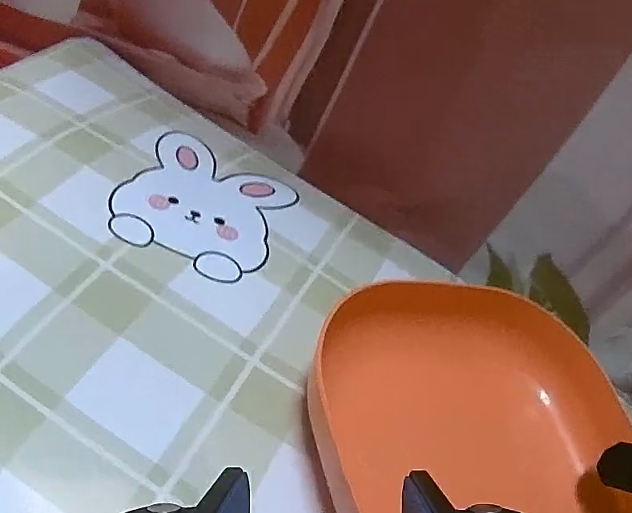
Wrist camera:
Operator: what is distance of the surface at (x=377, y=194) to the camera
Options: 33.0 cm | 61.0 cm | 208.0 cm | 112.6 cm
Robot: 33.0 cm
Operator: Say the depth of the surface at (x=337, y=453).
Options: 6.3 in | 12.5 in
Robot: 6.3 in
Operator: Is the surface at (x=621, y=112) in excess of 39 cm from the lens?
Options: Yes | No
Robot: No
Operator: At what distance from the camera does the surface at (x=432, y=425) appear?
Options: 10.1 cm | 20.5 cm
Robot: 20.5 cm
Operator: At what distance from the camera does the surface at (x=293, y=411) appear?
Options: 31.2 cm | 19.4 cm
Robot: 19.4 cm
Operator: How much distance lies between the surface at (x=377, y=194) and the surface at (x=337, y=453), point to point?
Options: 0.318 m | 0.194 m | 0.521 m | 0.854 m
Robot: 0.194 m
